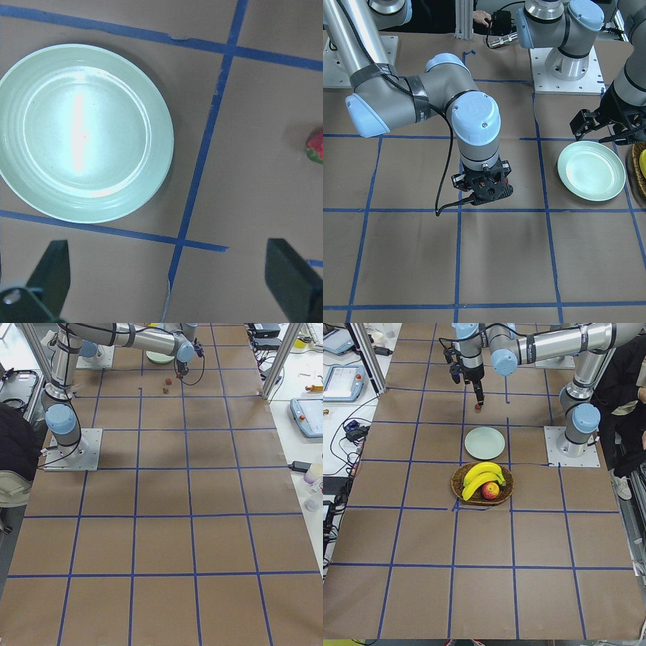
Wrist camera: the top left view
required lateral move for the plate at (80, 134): left
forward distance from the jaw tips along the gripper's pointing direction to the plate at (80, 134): 21.6 cm
